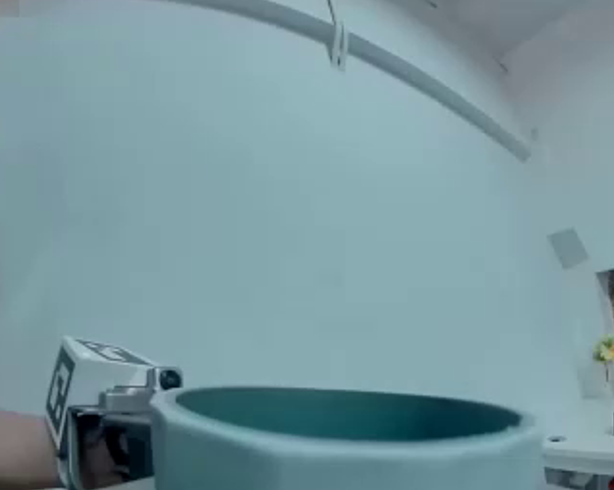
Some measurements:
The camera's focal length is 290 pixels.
Q1. Please tell me the depth of the surface at 234,290 as seen from the camera. [millimeters]
A1. roughly 522 mm

Q2. Estimate the depth separation of the surface at 578,379 relative to the surface at 363,147. [millimeters]
A2. roughly 172 mm

Q3. How much distance separates the camera from the surface at 103,276 in millimeters?
A3. roughly 441 mm

Q4. How far away does the surface at 298,78 sit from the point where this was shot in millimeters?
A4. roughly 807 mm

